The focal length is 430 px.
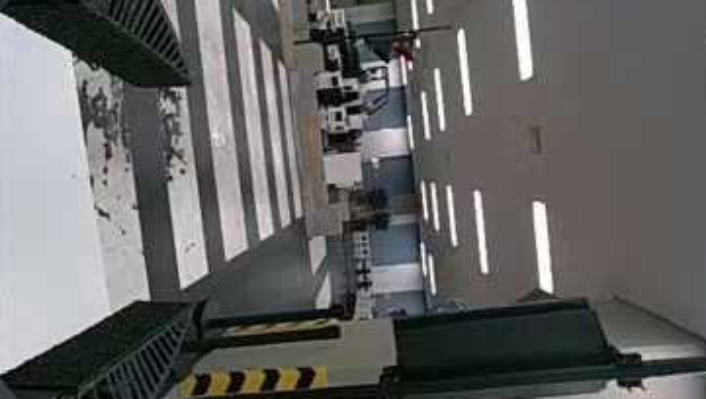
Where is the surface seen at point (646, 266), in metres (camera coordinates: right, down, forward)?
(1.735, 0.400, 2.545)

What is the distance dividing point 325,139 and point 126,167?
791.4 cm

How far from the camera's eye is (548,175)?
3794 mm

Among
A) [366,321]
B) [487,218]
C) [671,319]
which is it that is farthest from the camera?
[487,218]

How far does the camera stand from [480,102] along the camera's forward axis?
5.785m

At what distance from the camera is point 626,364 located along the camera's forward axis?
4.523 feet

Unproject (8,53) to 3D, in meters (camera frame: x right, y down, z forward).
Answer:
(-0.404, -0.171, 0.482)

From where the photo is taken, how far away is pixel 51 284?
512mm

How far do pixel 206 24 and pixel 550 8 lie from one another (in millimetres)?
2718

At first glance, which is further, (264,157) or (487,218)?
(487,218)

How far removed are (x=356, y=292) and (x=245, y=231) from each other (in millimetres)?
11072

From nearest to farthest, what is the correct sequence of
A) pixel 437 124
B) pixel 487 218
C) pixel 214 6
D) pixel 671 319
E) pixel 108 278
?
pixel 108 278 → pixel 671 319 → pixel 214 6 → pixel 487 218 → pixel 437 124

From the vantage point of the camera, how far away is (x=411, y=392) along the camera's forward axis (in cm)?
141.0

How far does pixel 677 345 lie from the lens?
211.6 centimetres

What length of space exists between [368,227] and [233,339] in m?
12.382

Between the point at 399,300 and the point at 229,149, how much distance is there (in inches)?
468.33

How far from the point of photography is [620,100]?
2604 millimetres

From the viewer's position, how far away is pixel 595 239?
3.088m

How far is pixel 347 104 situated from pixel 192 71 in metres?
6.932

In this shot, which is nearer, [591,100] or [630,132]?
[630,132]

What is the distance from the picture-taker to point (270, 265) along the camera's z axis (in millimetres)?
4376

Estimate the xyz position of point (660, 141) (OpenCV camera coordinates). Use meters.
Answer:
(1.652, -0.312, 2.305)
